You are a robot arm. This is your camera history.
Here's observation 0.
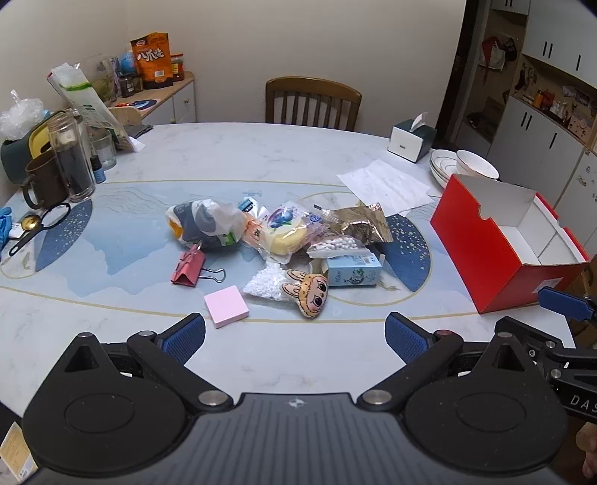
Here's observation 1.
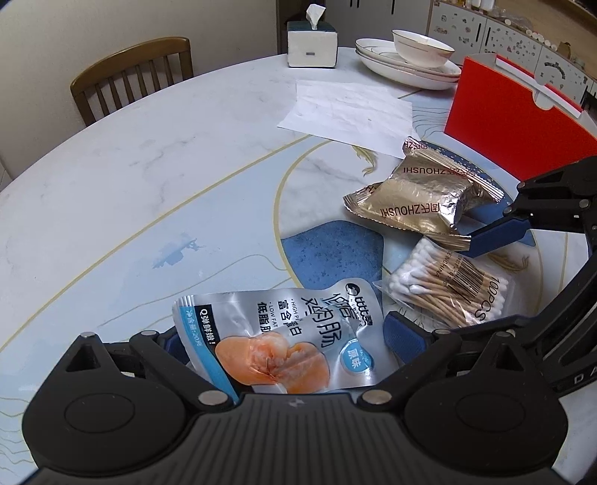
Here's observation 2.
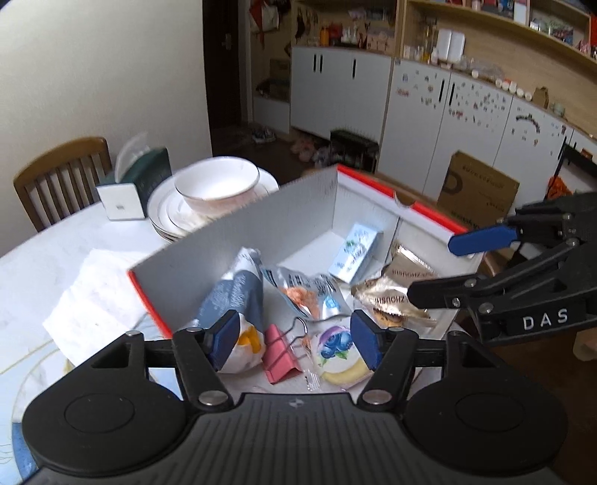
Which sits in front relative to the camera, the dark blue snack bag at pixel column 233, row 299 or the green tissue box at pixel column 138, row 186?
dark blue snack bag
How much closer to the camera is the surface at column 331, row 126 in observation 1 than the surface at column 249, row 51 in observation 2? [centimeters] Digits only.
210.1
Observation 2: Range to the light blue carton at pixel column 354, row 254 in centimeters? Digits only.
31.7
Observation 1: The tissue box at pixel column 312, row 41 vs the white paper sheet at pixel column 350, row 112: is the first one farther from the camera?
Yes
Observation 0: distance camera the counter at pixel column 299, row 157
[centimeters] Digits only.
59.9
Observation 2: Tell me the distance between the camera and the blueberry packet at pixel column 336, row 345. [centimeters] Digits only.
22.7
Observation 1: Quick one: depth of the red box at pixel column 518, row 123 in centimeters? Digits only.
21.2
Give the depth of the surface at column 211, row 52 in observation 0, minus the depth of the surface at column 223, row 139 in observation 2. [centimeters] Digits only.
-162.4
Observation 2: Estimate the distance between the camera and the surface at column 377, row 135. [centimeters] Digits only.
187.0
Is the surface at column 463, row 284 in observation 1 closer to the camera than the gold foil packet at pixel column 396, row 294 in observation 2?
Yes
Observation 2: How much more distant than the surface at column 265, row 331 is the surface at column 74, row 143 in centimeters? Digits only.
47.5
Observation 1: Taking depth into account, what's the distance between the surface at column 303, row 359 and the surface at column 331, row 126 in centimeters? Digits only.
24.7
